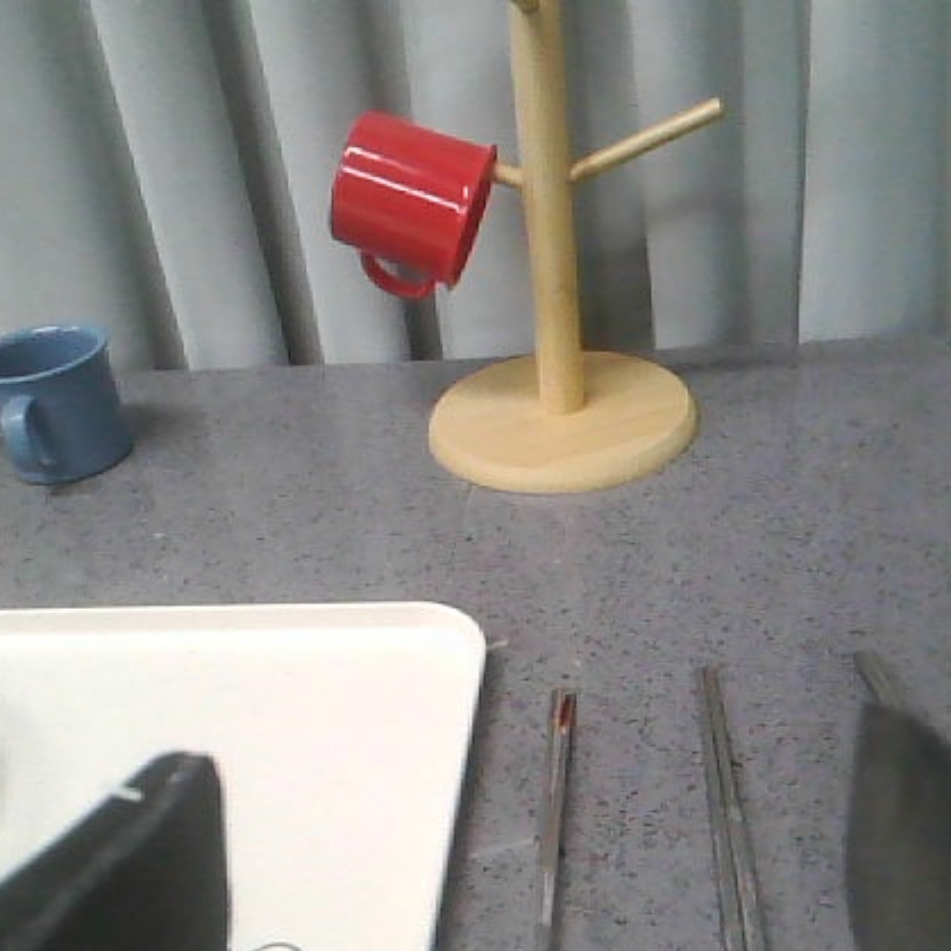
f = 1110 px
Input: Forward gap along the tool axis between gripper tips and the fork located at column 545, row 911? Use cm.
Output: 18.9 centimetres
